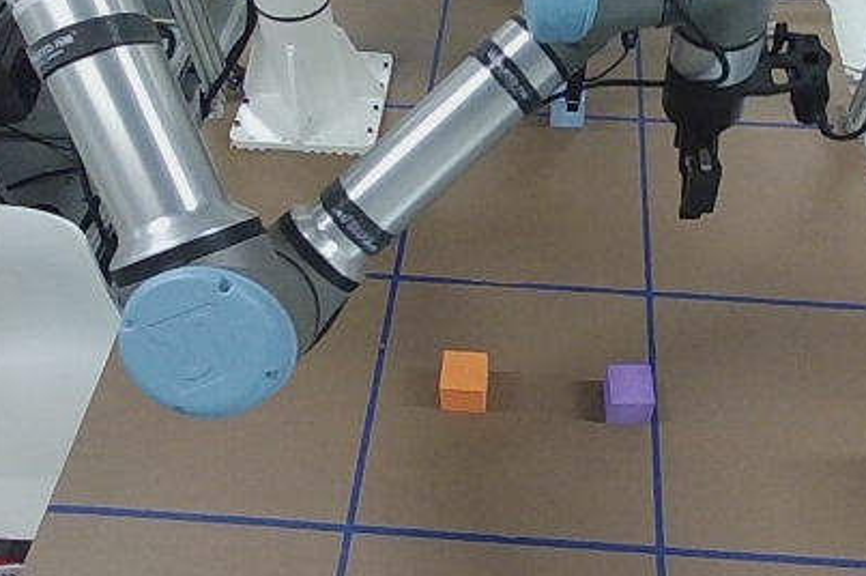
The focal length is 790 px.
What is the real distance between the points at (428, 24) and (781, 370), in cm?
98.3
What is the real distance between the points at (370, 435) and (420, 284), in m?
0.261
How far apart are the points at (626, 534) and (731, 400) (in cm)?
25.4
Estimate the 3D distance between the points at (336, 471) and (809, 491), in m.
0.628
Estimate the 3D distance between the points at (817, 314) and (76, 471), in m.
1.082
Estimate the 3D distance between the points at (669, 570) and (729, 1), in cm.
68.6
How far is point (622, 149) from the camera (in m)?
1.414
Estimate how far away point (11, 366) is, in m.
1.623
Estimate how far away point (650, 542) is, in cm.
100.8
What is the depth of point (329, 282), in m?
0.713
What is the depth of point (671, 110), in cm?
70.6
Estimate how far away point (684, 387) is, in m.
1.137
